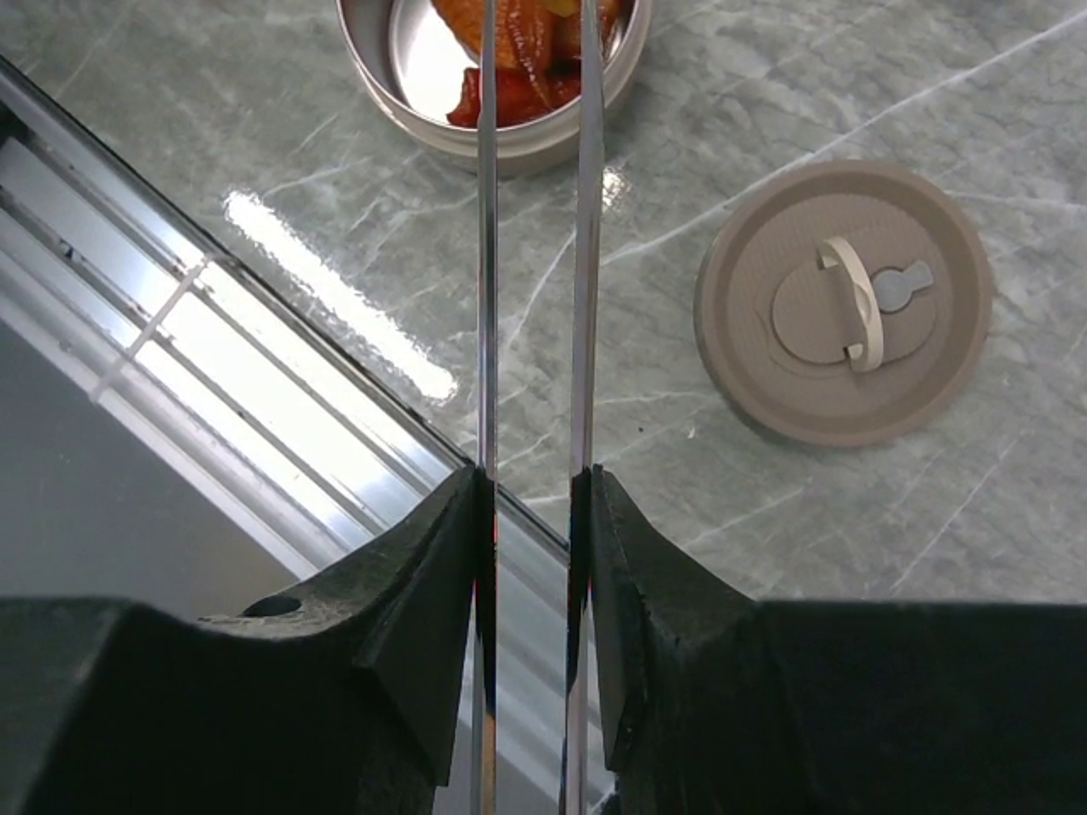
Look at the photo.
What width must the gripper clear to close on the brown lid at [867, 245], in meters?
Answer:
About 0.114 m
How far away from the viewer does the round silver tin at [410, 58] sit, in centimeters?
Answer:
About 28.1 cm
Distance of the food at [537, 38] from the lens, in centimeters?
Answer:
About 24.6 cm
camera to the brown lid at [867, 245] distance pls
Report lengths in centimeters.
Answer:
About 26.7 cm
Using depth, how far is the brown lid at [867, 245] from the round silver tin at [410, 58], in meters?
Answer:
About 0.205 m
